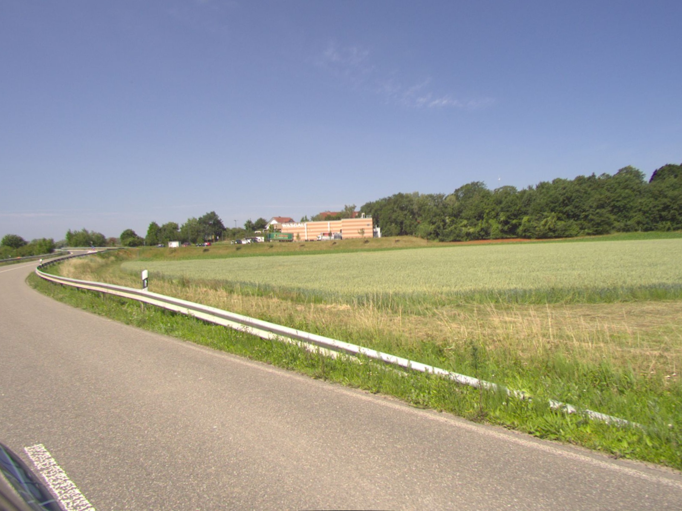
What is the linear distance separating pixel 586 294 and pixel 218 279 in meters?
20.2

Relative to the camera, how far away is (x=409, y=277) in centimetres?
2326

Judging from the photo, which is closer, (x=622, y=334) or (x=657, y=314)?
(x=622, y=334)

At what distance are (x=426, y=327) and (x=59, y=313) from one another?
36.3ft

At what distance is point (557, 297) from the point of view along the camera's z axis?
1627 centimetres

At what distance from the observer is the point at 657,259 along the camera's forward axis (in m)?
26.1

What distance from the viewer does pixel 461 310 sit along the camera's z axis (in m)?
14.9

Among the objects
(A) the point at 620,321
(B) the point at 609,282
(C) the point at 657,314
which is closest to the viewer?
(A) the point at 620,321

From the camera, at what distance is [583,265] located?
999 inches

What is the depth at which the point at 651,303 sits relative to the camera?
15.8 metres

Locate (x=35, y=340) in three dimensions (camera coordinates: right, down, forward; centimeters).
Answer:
(-597, 162, 846)

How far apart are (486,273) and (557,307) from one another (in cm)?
808

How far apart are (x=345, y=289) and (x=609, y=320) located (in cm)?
962

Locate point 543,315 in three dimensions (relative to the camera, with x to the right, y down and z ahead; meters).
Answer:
(6.62, 1.92, 13.77)

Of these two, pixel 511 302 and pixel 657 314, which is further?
pixel 511 302

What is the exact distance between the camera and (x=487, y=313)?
46.5 feet

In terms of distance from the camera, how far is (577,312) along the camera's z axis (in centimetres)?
1429

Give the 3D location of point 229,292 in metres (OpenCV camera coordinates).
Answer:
(-5.97, 1.94, 22.98)

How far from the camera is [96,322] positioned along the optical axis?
36.6 feet

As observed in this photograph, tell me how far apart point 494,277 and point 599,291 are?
16.7ft

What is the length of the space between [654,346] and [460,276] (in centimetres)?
1386

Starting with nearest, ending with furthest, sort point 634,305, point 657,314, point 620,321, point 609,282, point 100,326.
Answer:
point 100,326 < point 620,321 < point 657,314 < point 634,305 < point 609,282

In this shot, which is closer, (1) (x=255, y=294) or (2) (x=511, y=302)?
(2) (x=511, y=302)
